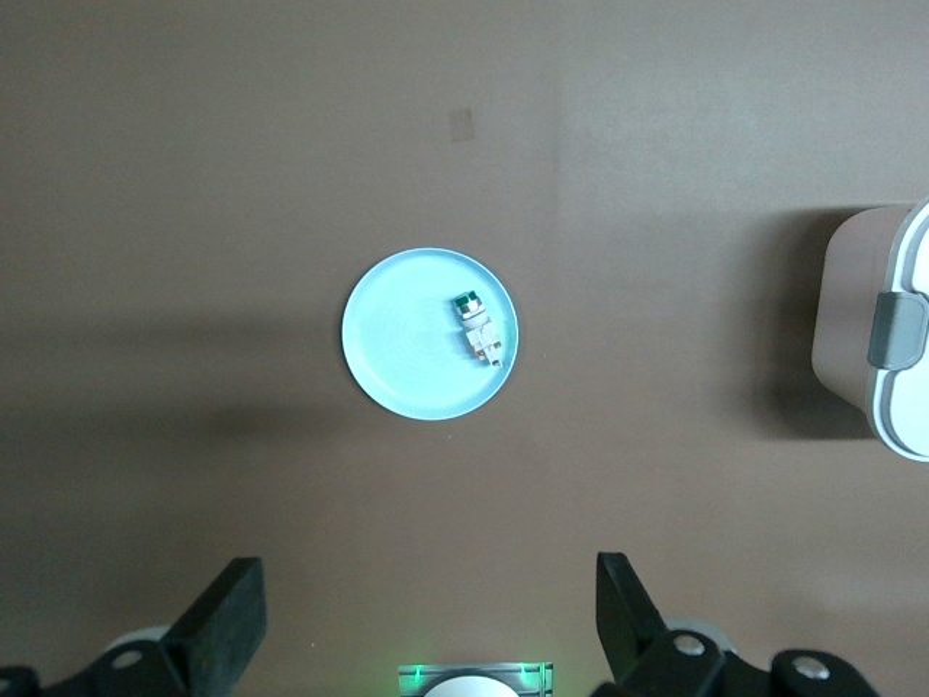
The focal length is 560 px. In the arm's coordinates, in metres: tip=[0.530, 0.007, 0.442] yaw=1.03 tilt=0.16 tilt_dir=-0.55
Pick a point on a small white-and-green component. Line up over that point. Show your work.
Small white-and-green component: at (481, 331)
Where the gripper would land: (459, 312)
Offset right in the image ≈ 0.022 m
Offset up in the image ≈ -0.019 m
Image right, in the arm's axes = (cos(yaw), sin(yaw)) = (cos(1.03), sin(1.03)) = (0.515, 0.857)
Image up, in the arm's axes = (-sin(yaw), cos(yaw)) = (-0.857, 0.515)
Move = offset right · image right + offset up · image up = 0.022 · (0.515, 0.857) + (-0.019) · (-0.857, 0.515) = (0.028, 0.009) m
New position = tip + move = (0.530, 0.007) + (0.028, 0.009) = (0.558, 0.016) m
Distance to move = √(0.028² + 0.009²) = 0.029 m
Lined up before moving (within 0.02 m)? 0.029 ≥ 0.02, so no
